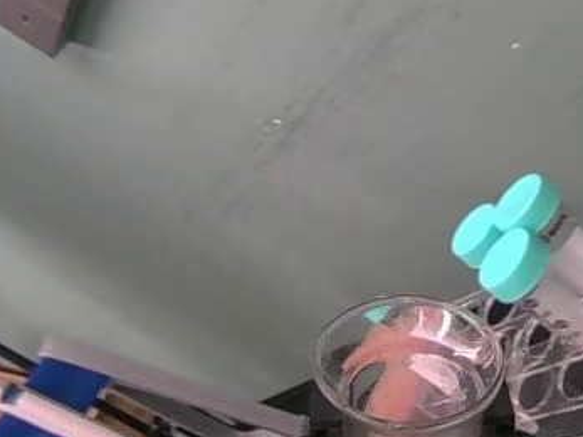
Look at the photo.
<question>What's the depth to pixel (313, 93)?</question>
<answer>approx. 83.0 cm</answer>
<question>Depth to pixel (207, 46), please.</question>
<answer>approx. 83.8 cm</answer>
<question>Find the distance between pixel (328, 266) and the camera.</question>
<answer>approx. 113.4 cm</answer>
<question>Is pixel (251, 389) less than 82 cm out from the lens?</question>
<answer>no</answer>
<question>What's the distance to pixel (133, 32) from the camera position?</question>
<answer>approx. 87.1 cm</answer>
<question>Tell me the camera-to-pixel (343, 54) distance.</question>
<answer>approx. 76.1 cm</answer>
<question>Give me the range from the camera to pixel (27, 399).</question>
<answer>approx. 64.5 cm</answer>
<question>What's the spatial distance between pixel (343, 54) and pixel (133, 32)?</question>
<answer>approx. 29.3 cm</answer>
